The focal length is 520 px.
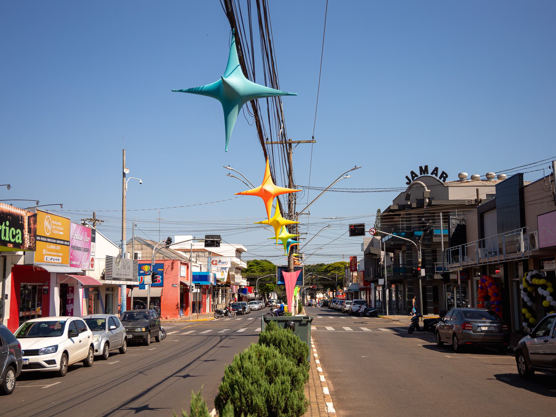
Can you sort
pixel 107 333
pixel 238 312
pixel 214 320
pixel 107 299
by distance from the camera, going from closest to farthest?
pixel 107 333
pixel 107 299
pixel 214 320
pixel 238 312

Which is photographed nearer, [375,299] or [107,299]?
[107,299]

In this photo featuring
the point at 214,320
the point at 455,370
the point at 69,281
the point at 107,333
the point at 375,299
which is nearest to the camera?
the point at 455,370

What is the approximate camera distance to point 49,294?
26.1 meters

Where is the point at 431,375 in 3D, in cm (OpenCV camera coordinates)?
(384, 420, 1315)

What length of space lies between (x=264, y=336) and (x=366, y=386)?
2720mm

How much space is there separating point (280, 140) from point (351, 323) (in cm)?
2739

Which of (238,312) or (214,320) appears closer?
(214,320)

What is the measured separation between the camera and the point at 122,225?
3040cm

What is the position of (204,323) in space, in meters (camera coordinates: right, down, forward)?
(-6.18, 9.61, 43.39)

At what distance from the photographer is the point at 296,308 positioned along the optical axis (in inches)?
1680

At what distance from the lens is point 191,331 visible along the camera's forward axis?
33120 millimetres

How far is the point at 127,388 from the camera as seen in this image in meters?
11.7

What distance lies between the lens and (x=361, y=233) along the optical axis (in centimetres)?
3402

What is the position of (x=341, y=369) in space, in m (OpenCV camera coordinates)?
(1.75, 4.41, 14.30)

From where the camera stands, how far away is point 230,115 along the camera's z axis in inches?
258

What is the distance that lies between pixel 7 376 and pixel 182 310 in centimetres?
4415

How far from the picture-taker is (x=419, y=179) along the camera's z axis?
58.2m

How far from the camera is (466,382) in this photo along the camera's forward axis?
12053 mm

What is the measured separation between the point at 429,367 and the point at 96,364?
34.4ft

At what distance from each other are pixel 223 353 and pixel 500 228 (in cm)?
1815

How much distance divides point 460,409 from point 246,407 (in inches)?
196

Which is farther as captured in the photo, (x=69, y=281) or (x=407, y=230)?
(x=407, y=230)
